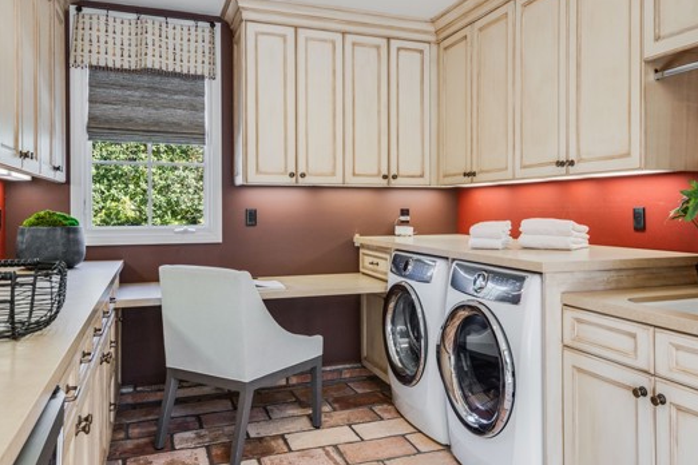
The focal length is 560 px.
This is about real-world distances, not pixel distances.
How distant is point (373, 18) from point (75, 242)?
90.2 inches

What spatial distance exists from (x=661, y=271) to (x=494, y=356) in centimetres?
77

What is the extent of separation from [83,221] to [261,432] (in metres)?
1.75

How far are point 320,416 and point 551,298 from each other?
1535 mm

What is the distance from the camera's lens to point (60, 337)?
4.48 feet

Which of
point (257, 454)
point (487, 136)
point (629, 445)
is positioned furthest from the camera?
point (487, 136)

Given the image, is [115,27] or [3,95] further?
[115,27]

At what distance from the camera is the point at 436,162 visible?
3900 millimetres

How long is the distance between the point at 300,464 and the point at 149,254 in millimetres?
1776

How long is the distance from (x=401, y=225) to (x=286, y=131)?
1079mm

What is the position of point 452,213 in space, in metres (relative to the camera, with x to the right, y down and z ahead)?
(0.81, -0.15, 4.28)

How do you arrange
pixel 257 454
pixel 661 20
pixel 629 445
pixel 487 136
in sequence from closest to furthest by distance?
pixel 629 445, pixel 661 20, pixel 257 454, pixel 487 136

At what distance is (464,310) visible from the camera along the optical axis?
242cm

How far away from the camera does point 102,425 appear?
7.20 feet

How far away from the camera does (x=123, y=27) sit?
3559 mm

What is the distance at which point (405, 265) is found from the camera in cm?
302

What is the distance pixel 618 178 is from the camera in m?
2.75

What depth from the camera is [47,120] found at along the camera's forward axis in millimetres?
2854

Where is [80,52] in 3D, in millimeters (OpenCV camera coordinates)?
(-1635, -1101, 3473)

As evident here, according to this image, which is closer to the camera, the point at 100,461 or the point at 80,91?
the point at 100,461

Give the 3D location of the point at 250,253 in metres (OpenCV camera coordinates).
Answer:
(-0.67, 0.14, 3.85)

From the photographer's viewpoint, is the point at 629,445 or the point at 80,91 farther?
the point at 80,91

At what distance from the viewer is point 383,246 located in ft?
11.4
